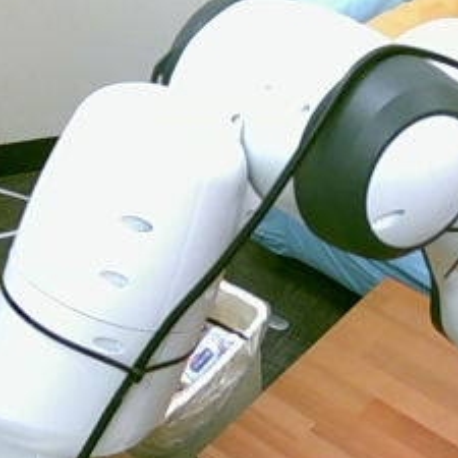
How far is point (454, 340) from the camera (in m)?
0.79
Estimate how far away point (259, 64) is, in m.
0.42
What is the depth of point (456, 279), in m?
0.76
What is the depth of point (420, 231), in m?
0.41
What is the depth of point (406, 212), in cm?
39.2
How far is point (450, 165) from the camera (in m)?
0.39
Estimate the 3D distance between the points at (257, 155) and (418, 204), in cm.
9.5
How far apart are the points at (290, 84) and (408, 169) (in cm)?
7.9
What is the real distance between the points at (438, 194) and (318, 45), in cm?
10.0
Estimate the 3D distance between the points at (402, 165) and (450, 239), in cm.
18.5
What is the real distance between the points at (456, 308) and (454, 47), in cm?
34.2
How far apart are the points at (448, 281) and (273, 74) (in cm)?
38.3
